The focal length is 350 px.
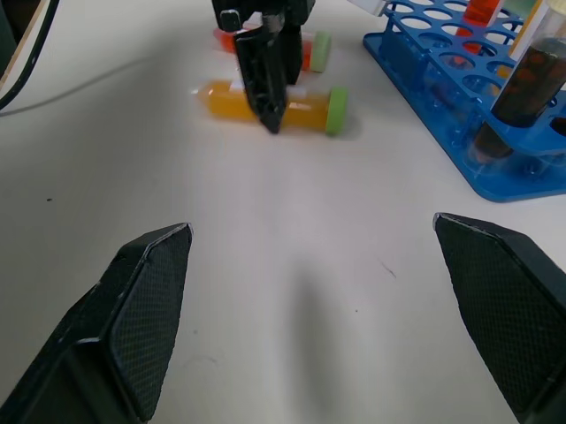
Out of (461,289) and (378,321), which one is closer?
(461,289)

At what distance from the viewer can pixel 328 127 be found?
0.254 m

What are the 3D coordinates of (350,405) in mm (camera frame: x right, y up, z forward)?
(29, -79, 141)

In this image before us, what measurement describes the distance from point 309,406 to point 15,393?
0.378ft

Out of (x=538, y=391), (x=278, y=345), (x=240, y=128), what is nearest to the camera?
(x=538, y=391)

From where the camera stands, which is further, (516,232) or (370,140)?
(370,140)

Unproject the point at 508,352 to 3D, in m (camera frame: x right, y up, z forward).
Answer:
(0.046, -0.028, 0.069)

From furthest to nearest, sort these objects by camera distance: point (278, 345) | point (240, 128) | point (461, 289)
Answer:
1. point (240, 128)
2. point (278, 345)
3. point (461, 289)

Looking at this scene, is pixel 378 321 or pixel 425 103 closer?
pixel 378 321

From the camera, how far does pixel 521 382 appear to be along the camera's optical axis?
6.5 centimetres

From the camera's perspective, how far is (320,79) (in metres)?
0.314

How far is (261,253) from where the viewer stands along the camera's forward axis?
0.186 meters

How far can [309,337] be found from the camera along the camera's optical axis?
158 millimetres

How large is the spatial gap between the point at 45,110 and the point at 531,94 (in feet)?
1.032

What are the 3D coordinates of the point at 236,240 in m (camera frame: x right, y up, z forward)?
(-0.023, -0.016, 0.190)

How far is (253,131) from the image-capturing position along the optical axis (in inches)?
9.91

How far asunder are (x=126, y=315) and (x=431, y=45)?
312mm

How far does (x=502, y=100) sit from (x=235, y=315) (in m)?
0.200

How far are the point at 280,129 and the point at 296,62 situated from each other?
59mm

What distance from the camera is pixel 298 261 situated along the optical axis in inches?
7.27

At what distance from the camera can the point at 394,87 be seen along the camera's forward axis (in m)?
0.318

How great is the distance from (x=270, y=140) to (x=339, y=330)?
0.459 feet

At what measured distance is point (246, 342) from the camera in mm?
154
